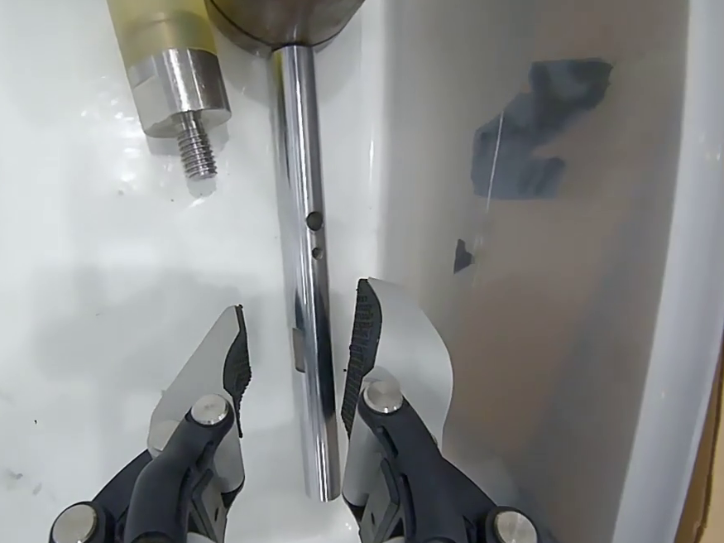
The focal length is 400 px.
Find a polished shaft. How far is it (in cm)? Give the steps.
Location: (304, 247)
Edges: (291, 45), (321, 499)
Size in pixels = sqrt((321 - 291)^2 + (499 - 45)^2) = 455 px
True size: about 15.0 cm
Depth = focal length * true size / size in pixels = 400 * 15.0 / 455 = 13.2 cm
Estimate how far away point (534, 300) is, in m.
0.085
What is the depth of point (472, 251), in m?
0.104
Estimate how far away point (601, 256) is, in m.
0.069
